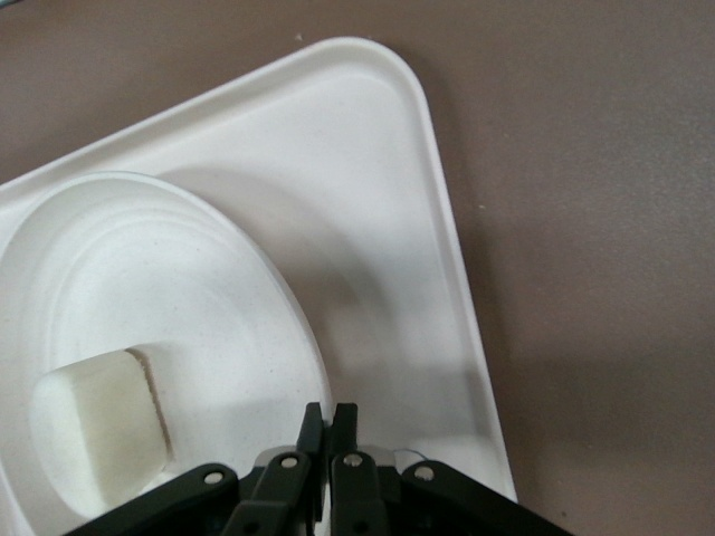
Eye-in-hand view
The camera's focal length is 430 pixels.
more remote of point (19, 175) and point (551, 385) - point (19, 175)
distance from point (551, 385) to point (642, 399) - 0.028 meters
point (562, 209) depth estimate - 0.147 meters
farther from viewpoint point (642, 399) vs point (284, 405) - point (284, 405)
